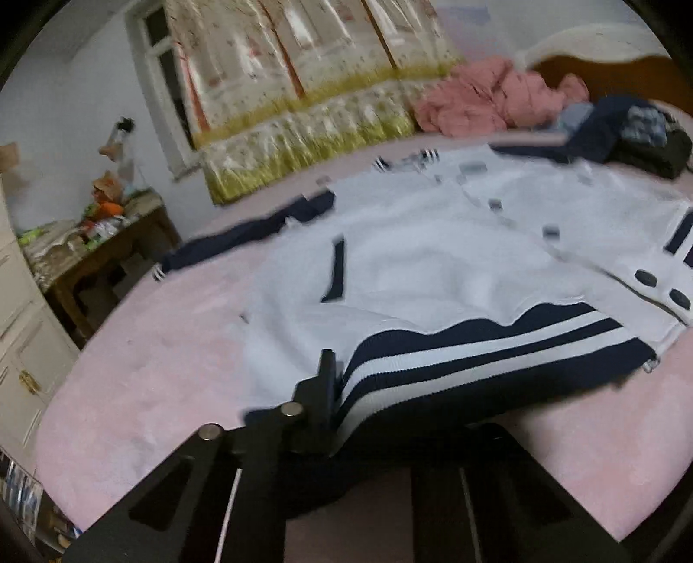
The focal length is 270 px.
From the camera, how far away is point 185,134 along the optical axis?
1299 millimetres

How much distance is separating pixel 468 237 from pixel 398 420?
0.616 feet

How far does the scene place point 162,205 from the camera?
1319mm

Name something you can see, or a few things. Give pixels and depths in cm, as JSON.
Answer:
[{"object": "pink bed", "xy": [152, 368], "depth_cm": 22.4}, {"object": "jacket", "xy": [455, 260], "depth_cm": 19.4}]

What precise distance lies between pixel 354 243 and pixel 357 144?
1.19 meters

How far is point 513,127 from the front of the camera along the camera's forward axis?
2.557ft

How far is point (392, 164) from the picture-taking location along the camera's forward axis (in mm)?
668

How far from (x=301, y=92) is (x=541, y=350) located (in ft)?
4.84

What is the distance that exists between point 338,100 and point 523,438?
56.77 inches

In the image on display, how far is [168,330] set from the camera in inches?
11.34

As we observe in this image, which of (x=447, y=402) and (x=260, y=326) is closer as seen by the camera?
(x=447, y=402)

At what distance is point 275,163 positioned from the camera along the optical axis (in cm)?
123.3

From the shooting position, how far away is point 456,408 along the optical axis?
0.07 meters

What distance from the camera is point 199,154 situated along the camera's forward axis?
1112mm

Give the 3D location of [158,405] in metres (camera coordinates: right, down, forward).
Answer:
(-0.162, 0.101, 0.171)

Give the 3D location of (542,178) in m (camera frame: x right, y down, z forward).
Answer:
(0.303, -0.170, 0.303)

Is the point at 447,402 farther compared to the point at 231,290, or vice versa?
the point at 231,290

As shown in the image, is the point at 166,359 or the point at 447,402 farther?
the point at 166,359
